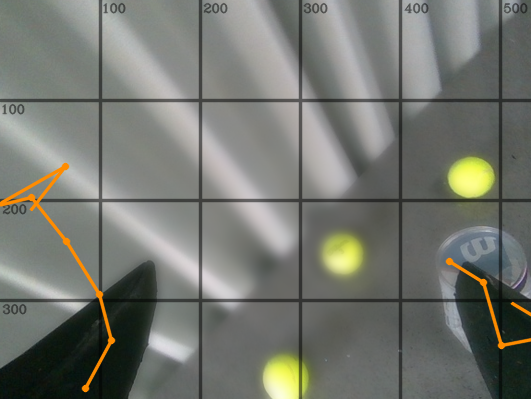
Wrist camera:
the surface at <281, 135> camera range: 627 mm
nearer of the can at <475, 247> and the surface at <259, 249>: the can at <475, 247>
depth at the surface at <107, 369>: 77 mm
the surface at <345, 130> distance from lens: 717 mm
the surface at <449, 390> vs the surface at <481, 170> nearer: the surface at <449, 390>
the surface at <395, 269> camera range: 610 mm
